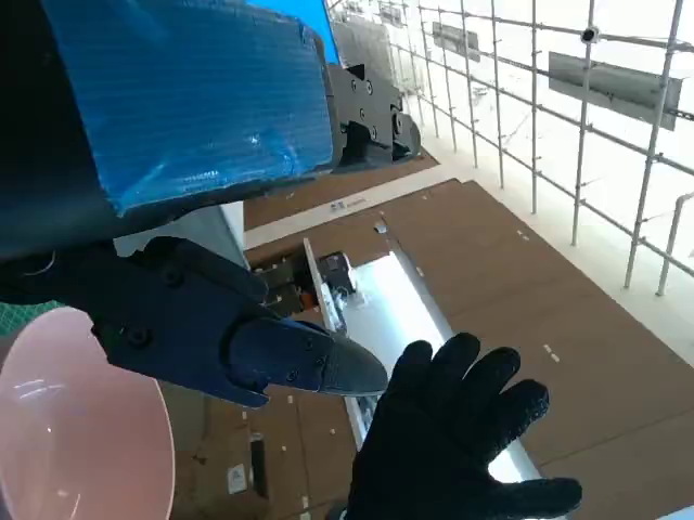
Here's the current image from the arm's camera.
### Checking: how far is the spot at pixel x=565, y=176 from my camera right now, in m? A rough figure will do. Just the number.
3.52

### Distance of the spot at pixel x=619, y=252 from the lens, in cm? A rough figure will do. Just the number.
295

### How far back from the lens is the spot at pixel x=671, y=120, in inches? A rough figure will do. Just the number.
103

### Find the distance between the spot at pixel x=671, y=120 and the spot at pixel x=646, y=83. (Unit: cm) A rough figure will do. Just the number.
31

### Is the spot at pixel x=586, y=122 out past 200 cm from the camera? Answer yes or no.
Yes.

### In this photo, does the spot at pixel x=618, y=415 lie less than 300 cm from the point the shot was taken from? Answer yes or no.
Yes.

